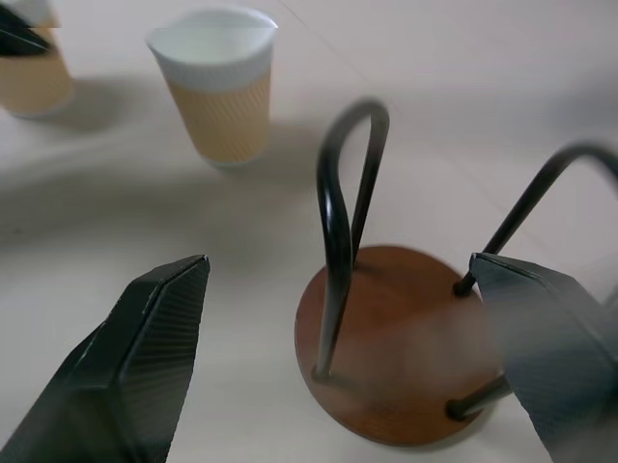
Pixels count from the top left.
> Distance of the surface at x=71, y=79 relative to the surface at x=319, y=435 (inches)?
Around 13.3 inches
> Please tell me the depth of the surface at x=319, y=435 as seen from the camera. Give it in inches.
Around 7.3 inches
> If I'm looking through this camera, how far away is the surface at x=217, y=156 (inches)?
Around 11.0 inches
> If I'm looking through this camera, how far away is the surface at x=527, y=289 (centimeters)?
Around 7.8 centimeters
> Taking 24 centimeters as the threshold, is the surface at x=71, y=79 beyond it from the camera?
Yes
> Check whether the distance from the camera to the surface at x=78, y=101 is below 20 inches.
Yes
